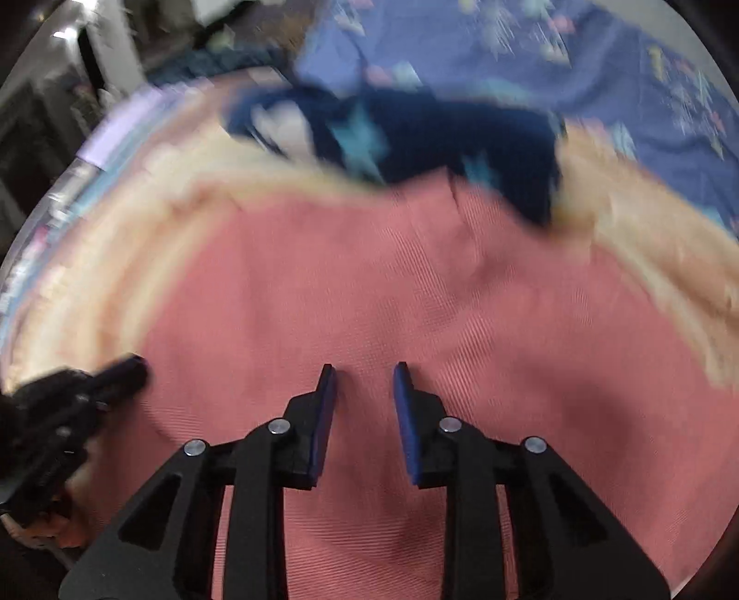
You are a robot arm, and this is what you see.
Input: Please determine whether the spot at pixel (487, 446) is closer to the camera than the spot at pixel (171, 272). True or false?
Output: true
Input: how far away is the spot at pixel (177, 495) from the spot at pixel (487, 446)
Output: 3.3 in
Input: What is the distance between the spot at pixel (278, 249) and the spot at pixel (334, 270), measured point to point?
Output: 1.6 in
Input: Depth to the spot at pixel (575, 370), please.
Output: 4.4 in
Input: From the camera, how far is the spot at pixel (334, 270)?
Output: 6.2 in
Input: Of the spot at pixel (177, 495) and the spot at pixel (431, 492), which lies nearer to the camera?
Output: the spot at pixel (177, 495)
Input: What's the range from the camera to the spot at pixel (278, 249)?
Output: 6.6 in
